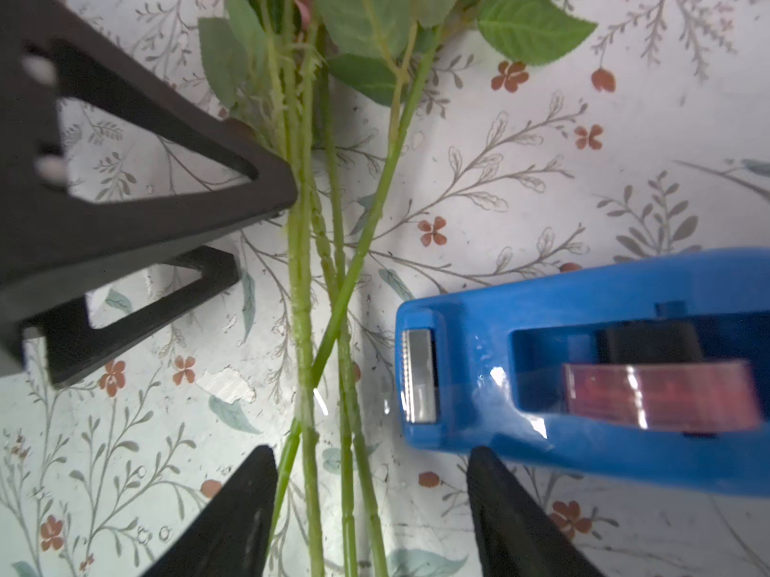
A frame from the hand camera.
Question: Which side of the blue tape dispenser @ <656, 369> is its far side from the gripper, left or right, as the camera sees it?
Answer: Right

Question: Which side of the blue tape dispenser @ <656, 369> would you tap to send it away from the middle of the picture, left or right?
Answer: Left

